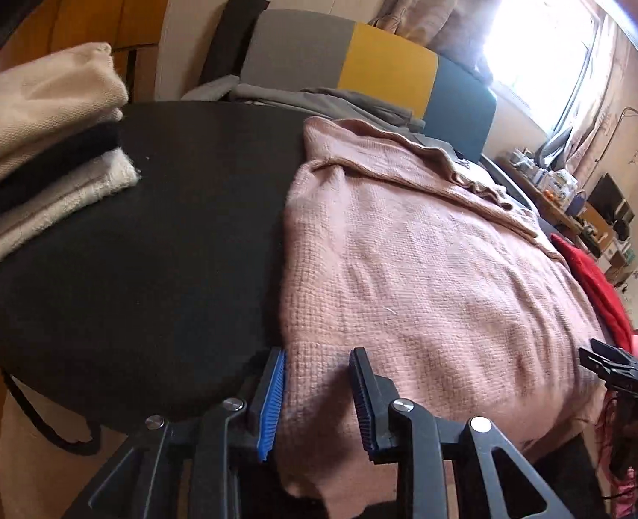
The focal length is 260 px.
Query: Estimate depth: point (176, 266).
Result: Maybe 15.8 centimetres.
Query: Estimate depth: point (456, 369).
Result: Maybe 14.7 centimetres.
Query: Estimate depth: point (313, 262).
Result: Maybe 17.8 centimetres.
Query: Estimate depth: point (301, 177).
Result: Maybe 25.4 centimetres.
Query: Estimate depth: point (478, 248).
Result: Maybe 26.9 centimetres.
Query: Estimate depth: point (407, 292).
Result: Maybe 19.0 centimetres.
